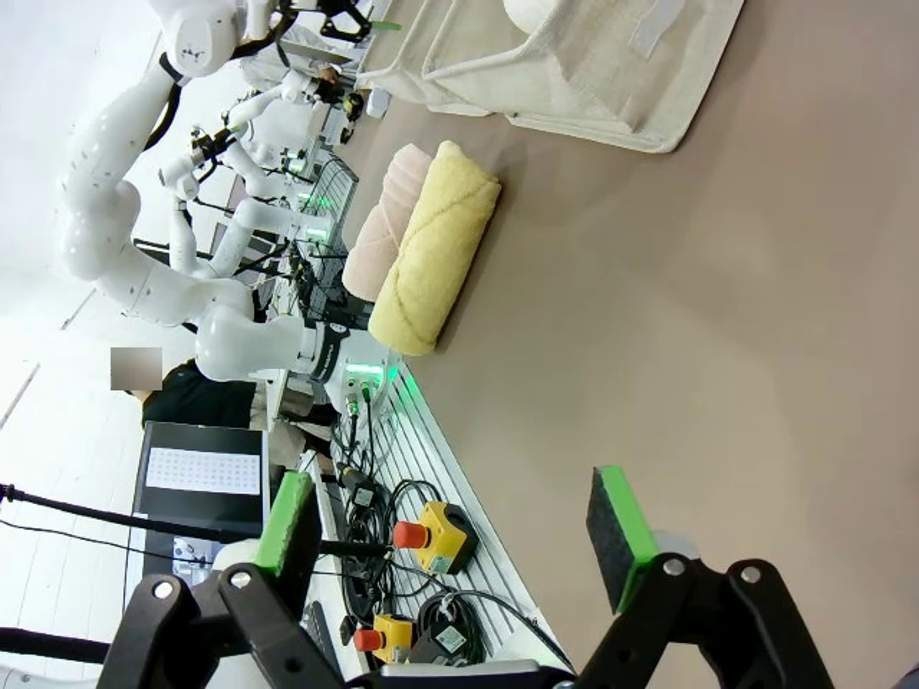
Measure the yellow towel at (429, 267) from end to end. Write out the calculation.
Real span ≈ 21.8 cm
Opposite edges: (396, 351), (473, 160)
Span in the image = √((473 − 396)² + (351 − 160)²) = 206 px
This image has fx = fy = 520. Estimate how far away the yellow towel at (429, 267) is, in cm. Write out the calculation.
Depth = focal length × real span ÷ span in the image = 520 × 21.8 ÷ 206 = 55.0 cm
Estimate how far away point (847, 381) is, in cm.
19.7
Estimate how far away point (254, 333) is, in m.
0.96
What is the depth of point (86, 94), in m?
3.38
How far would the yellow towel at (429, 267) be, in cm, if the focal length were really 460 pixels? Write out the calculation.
Depth = focal length × real span ÷ span in the image = 460 × 21.8 ÷ 206 = 48.7 cm
